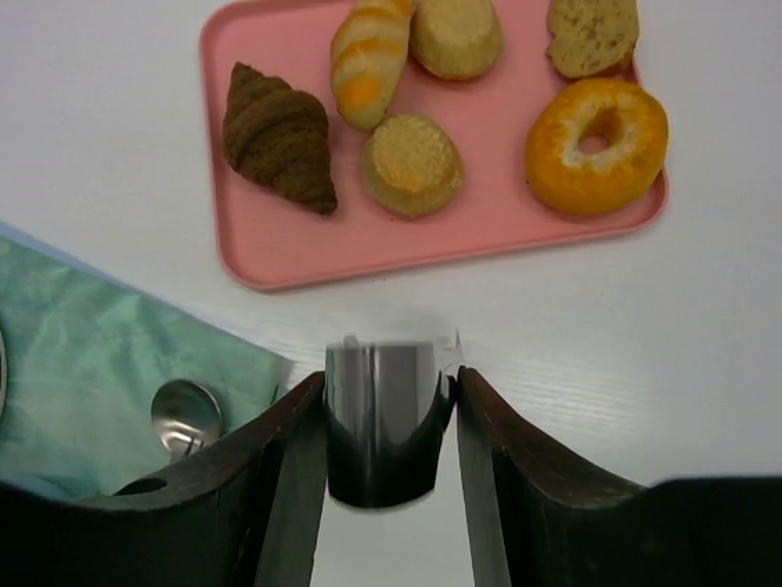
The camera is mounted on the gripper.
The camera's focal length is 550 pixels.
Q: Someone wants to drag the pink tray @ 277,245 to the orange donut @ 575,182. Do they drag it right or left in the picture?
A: Right.
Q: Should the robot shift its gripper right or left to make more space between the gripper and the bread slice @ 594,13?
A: Left.
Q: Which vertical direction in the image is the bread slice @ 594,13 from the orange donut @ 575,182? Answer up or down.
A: Up.
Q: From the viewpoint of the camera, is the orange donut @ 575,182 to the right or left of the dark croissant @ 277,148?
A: Right.
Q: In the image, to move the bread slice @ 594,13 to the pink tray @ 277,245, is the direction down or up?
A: Down.
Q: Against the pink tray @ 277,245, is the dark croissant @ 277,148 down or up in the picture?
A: Up.
